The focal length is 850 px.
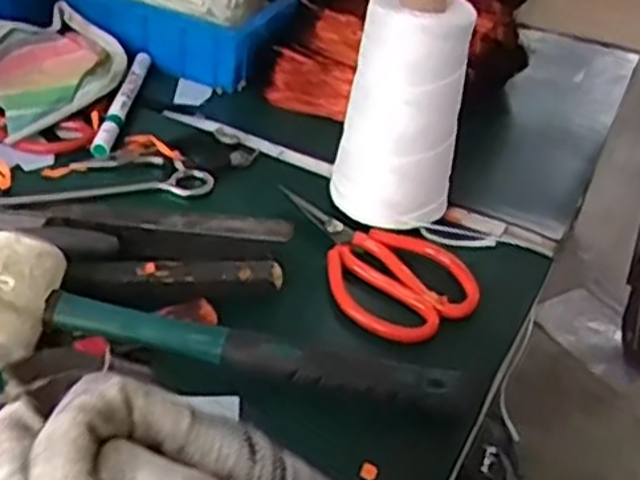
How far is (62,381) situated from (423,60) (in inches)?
14.73

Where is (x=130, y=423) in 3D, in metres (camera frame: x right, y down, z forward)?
(-0.048, 0.047, 0.216)

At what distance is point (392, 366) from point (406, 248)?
115 millimetres

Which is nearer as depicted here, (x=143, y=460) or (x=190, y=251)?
(x=143, y=460)

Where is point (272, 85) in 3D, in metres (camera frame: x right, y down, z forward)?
(-0.041, -0.134, 0.738)

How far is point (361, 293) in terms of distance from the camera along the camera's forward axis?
557mm

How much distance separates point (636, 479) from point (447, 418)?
113.5 cm

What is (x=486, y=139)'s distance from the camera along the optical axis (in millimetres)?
821

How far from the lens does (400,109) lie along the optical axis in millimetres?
574

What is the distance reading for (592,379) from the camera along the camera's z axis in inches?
62.48

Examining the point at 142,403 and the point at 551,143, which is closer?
the point at 142,403

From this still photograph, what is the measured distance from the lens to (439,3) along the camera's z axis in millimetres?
542

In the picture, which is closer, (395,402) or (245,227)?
(395,402)

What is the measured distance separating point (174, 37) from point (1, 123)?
0.16 metres

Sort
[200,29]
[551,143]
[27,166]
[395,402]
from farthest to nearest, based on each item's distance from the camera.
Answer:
1. [551,143]
2. [200,29]
3. [27,166]
4. [395,402]

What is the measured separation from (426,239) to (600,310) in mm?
1233

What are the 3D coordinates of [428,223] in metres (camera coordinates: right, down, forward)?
(0.077, -0.012, 0.607)

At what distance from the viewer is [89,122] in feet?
2.21

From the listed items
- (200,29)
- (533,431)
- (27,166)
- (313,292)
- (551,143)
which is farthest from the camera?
(533,431)

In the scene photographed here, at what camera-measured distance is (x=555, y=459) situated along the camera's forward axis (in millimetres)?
1477

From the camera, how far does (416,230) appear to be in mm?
601

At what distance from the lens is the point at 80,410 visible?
0.21m

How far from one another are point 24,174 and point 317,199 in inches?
8.51
